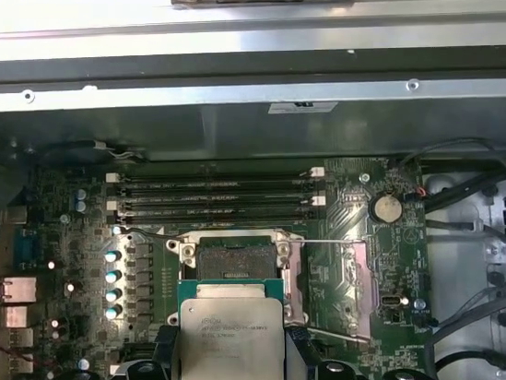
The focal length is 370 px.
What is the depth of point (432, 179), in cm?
29.0
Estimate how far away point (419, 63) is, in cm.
12.8
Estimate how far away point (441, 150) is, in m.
0.268
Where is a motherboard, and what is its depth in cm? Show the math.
Position in the image: (110, 241)
Opposite edges: (15, 274), (428, 268)
Size in the image = √((428 - 15)² + (274 - 268)²) = 413 px
True size ≈ 30.1 cm
Distance from the camera = focal length × true size / size in the image = 370 × 30.1 / 413 = 27.0 cm
